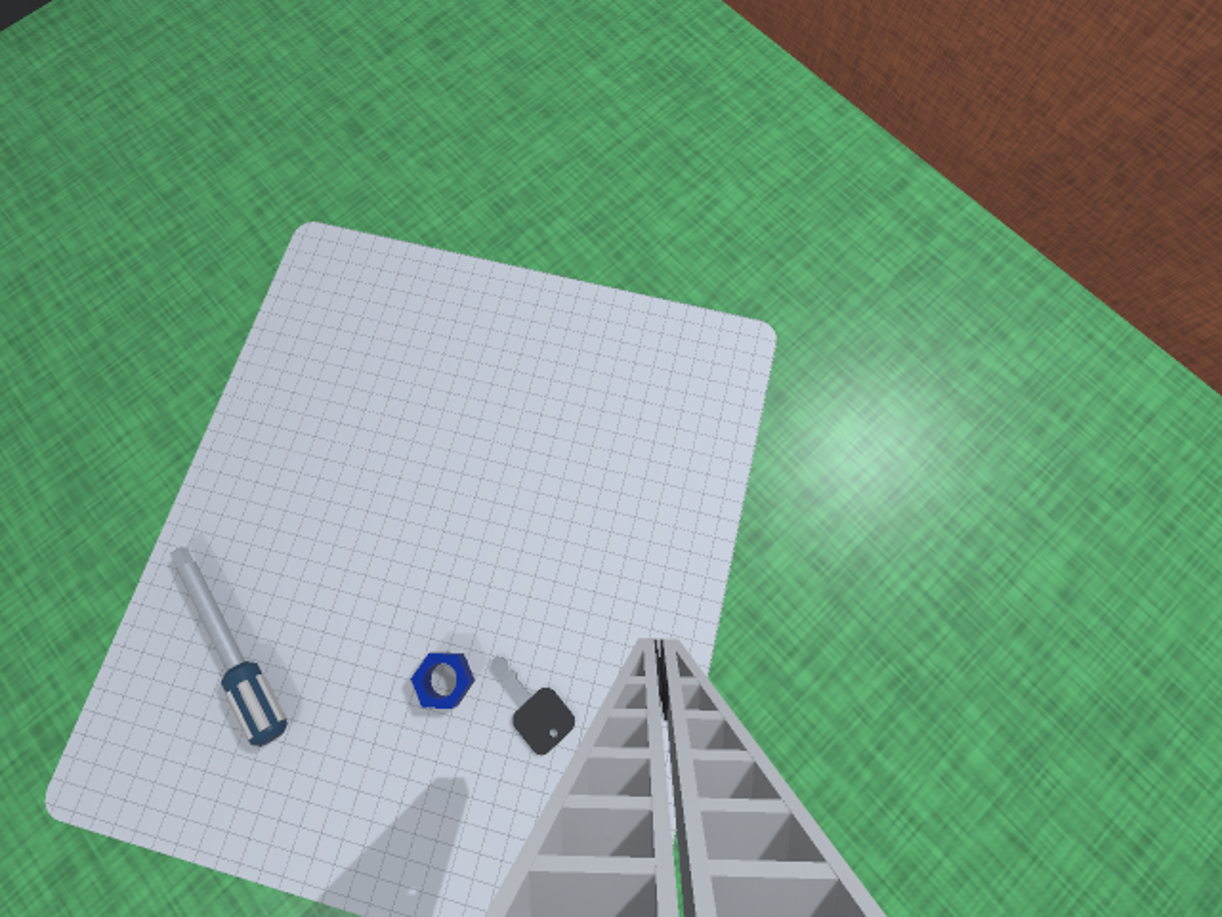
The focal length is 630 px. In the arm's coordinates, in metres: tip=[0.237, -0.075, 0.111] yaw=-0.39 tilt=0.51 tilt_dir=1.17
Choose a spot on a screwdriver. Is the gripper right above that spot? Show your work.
Screwdriver: pixel (243, 673)
Spot straight below the gripper: (640, 641)
Error right in the picture ≈ -0.198 m
Error up in the picture ≈ -0.018 m
Picture right, in the arm's axes = (cos(yaw), sin(yaw)) = (cos(-0.39), sin(-0.39)) = (0.925, -0.380)
Picture up, in the arm's axes = (-sin(yaw), cos(yaw)) = (0.380, 0.925)
Move = error right × picture right + error up × picture up = -0.198 × (0.925, -0.380) + (-0.018) × (0.380, 0.925) = (-0.190, 0.059) m
Goal = tip + move = (0.237, -0.075) + (-0.190, 0.059) = (0.047, -0.016) m
Distance to move = √((-0.190)² + 0.059²) = 0.199 m
Lined up (within 0.02 m)? 0.199 ≥ 0.02, so no
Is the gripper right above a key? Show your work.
Key: pixel (535, 711)
Spot straight below the gripper: (640, 641)
Error right in the picture ≈ -0.053 m
Error up in the picture ≈ -0.035 m
Picture right, in the arm's axes = (cos(yaw), sin(yaw)) = (cos(-0.39), sin(-0.39)) = (0.925, -0.380)
Picture up, in the arm's axes = (-sin(yaw), cos(yaw)) = (0.380, 0.925)
Move = error right × picture right + error up × picture up = -0.053 × (0.925, -0.380) + (-0.035) × (0.380, 0.925) = (-0.062, -0.012) m
Goal = tip + move = (0.237, -0.075) + (-0.062, -0.012) = (0.175, -0.087) m
Distance to move = √((-0.062)² + (-0.012)²) = 0.063 m
Lined up (within 0.02 m)? 0.063 ≥ 0.02, so no
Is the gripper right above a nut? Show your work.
Nut: pixel (424, 681)
Spot straight below the gripper: (640, 641)
Error right in the picture ≈ -0.109 m
Error up in the picture ≈ -0.020 m
Picture right, in the arm's axes = (cos(yaw), sin(yaw)) = (cos(-0.39), sin(-0.39)) = (0.925, -0.380)
Picture up, in the arm's axes = (-sin(yaw), cos(yaw)) = (0.380, 0.925)
Move = error right × picture right + error up × picture up = -0.109 × (0.925, -0.380) + (-0.020) × (0.380, 0.925) = (-0.108, 0.023) m
Goal = tip + move = (0.237, -0.075) + (-0.108, 0.023) = (0.129, -0.052) m
Distance to move = √((-0.108)² + 0.023²) = 0.110 m
Lined up (within 0.02 m)? 0.110 ≥ 0.02, so no
